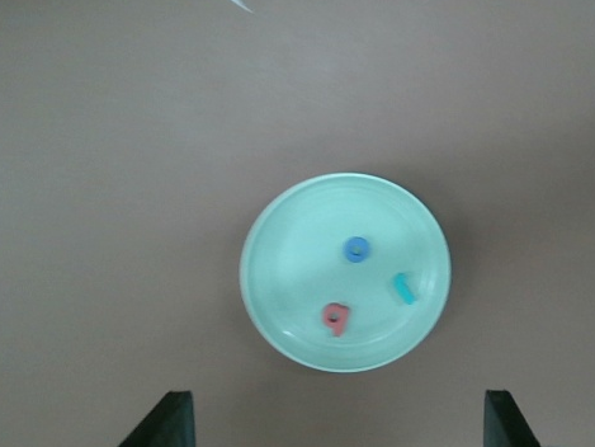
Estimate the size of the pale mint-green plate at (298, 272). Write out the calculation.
Physical size ~ 19.8 cm
Edges: (240, 272), (449, 272)
Apparent size = 449 - 240 = 209 px
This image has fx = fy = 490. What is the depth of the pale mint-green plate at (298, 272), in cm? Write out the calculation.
Depth = focal length * physical size / apparent size = 490 * 19.8 / 209 = 46.4 cm
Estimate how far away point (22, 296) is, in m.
0.470
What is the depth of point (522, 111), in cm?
47.9
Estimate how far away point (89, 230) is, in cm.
46.4
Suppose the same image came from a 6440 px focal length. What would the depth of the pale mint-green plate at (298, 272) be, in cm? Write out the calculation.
Depth = focal length * physical size / apparent size = 6440 * 19.8 / 209 = 610.1 cm
